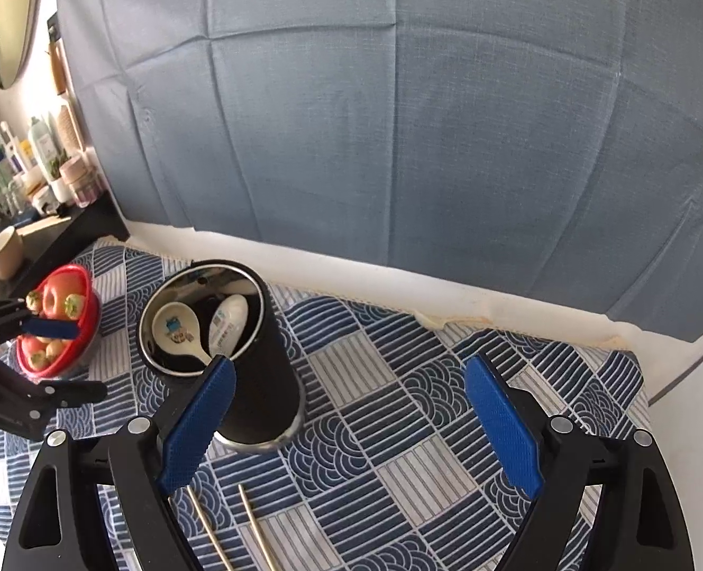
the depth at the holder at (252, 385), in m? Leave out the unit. 0.211
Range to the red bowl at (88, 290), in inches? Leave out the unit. 12.6
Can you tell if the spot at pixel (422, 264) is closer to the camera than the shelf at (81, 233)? yes
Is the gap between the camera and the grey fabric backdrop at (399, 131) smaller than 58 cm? yes
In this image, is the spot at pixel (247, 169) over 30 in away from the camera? no
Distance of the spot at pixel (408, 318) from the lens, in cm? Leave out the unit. 39.7
